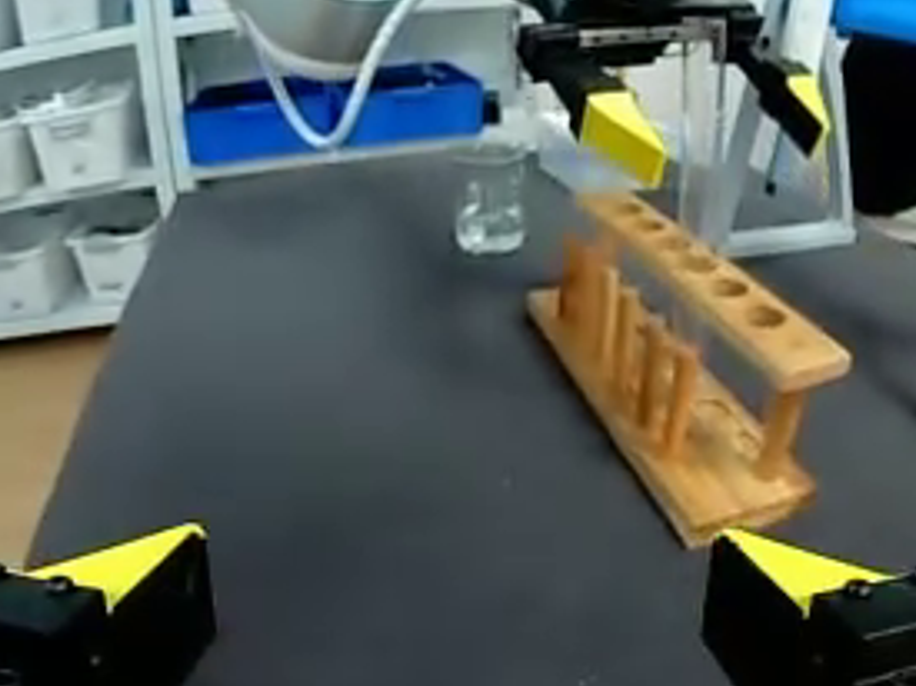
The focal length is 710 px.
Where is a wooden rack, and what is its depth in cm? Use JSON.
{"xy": [721, 471], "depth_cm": 30.3}
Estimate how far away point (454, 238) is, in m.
0.632
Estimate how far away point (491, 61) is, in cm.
248.4
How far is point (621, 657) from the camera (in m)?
0.231
